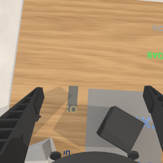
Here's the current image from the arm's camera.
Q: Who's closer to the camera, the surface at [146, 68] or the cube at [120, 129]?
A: cube at [120, 129]
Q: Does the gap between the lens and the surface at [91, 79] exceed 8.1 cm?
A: yes
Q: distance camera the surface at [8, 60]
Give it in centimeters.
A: 20.6
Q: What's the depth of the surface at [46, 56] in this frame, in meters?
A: 0.206
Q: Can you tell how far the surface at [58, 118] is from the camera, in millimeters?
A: 193
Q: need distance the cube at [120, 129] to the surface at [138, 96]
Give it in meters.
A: 0.054
